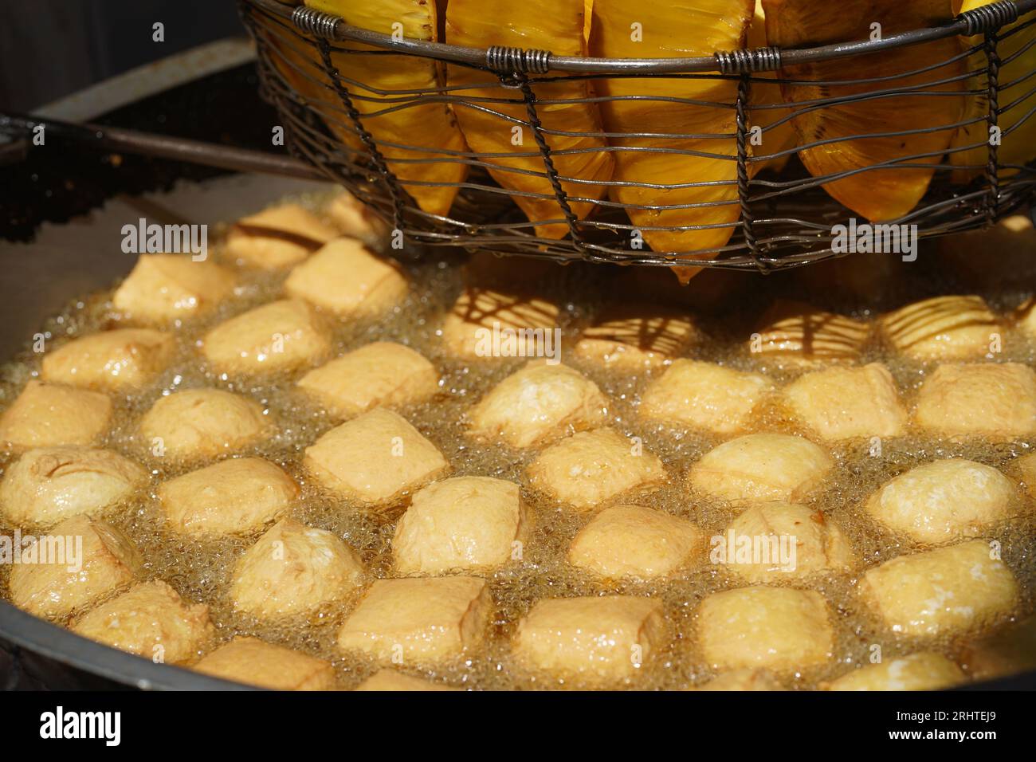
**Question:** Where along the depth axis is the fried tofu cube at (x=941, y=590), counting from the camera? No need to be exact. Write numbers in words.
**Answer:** fifty-one centimetres

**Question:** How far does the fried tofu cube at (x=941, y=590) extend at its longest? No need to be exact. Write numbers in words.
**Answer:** five centimetres

